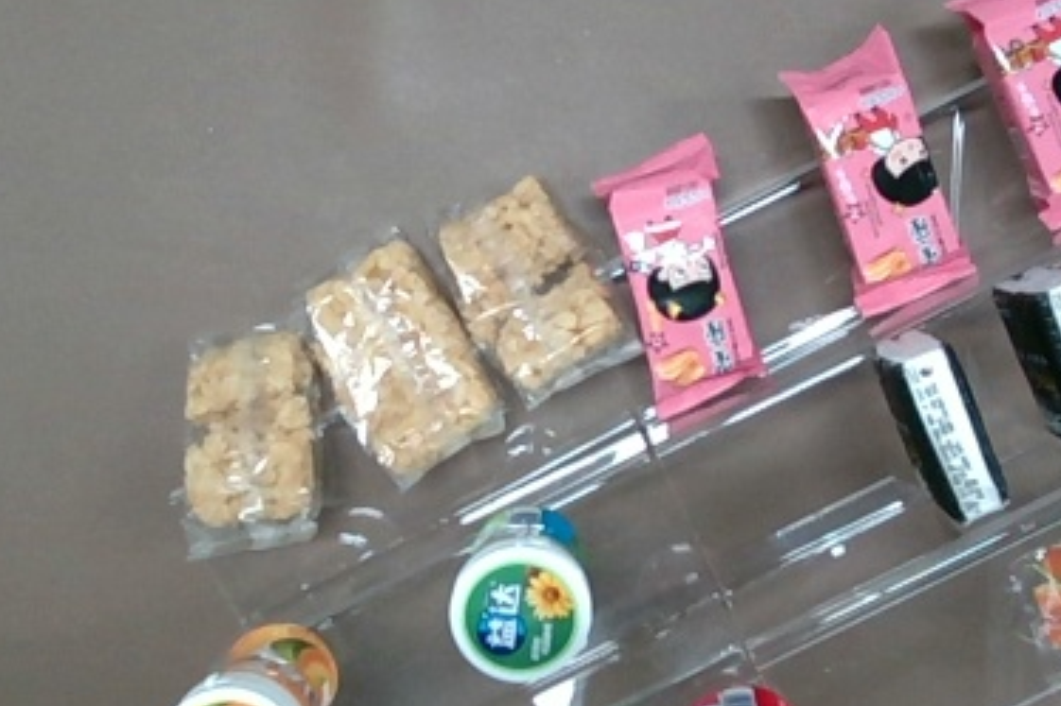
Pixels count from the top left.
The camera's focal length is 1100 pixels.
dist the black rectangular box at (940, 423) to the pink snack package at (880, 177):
5 inches
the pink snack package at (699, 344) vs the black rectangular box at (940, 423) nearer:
The black rectangular box
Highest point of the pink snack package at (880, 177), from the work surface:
3 inches
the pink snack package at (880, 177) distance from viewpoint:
20 inches
